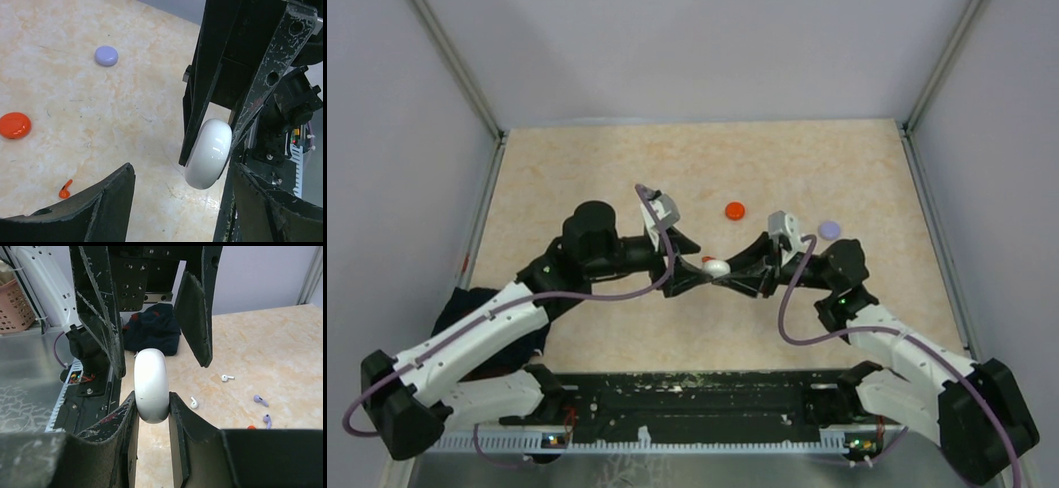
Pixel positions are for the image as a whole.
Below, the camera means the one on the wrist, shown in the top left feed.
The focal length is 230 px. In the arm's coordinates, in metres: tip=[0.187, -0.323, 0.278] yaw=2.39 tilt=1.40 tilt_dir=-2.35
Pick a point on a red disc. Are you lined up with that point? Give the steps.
Red disc: at (13, 124)
Going straight down, the gripper lands at: (184, 169)
Error right in the image ≈ -0.257 m
Error up in the image ≈ 0.152 m
Image right, in the arm's axes = (cos(yaw), sin(yaw)) = (cos(2.39), sin(2.39)) = (-0.731, 0.683)
Image up, in the arm's axes = (-sin(yaw), cos(yaw)) = (-0.683, -0.731)
Move = error right × image right + error up × image up = -0.257 × (-0.731, 0.683) + 0.152 × (-0.683, -0.731) = (0.084, -0.287) m
Goal = tip + move = (0.187, -0.323) + (0.084, -0.287) = (0.271, -0.610) m
Length of the move = √(0.084² + (-0.287)²) = 0.299 m
Lined up (within 0.02 m)? 0.299 ≥ 0.02, so no
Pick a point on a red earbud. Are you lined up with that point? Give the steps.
Red earbud: at (65, 188)
Going straight down, the gripper lands at: (184, 169)
Error right in the image ≈ -0.155 m
Error up in the image ≈ 0.054 m (measured in the arm's xy plane; from this camera angle, the point appears below the landing spot)
Image right, in the arm's axes = (cos(yaw), sin(yaw)) = (cos(2.39), sin(2.39)) = (-0.731, 0.683)
Image up, in the arm's axes = (-sin(yaw), cos(yaw)) = (-0.683, -0.731)
Move = error right × image right + error up × image up = -0.155 × (-0.731, 0.683) + 0.054 × (-0.683, -0.731) = (0.076, -0.145) m
Goal = tip + move = (0.187, -0.323) + (0.076, -0.145) = (0.263, -0.468) m
Length of the move = √(0.076² + (-0.145)²) = 0.164 m
Lined up (within 0.02 m)? 0.164 ≥ 0.02, so no
